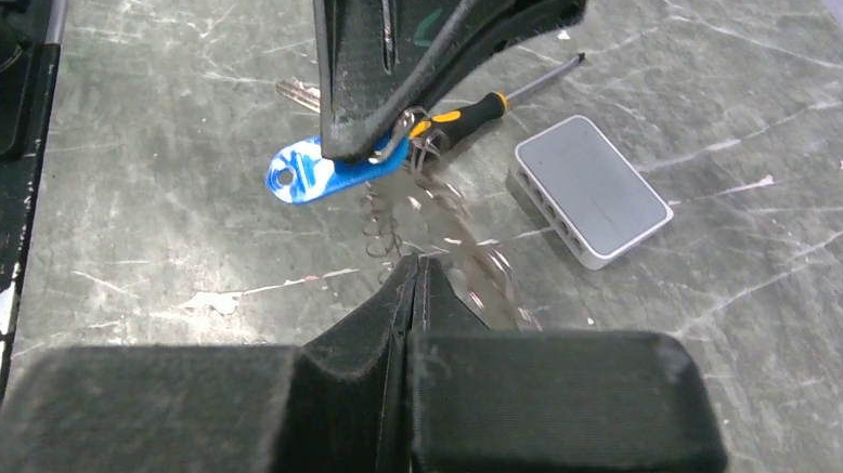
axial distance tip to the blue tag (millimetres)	26
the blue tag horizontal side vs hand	left
